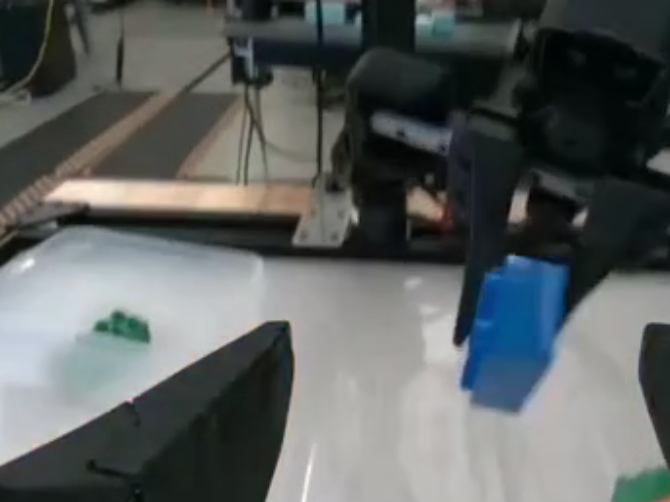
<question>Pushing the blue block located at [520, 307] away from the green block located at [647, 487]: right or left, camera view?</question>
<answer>Left</answer>
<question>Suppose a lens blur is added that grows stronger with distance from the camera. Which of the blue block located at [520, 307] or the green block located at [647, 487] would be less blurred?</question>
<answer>The blue block</answer>
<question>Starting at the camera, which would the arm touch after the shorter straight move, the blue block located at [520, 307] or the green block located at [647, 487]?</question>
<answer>The blue block</answer>
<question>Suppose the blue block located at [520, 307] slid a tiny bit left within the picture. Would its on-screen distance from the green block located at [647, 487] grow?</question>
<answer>Yes</answer>
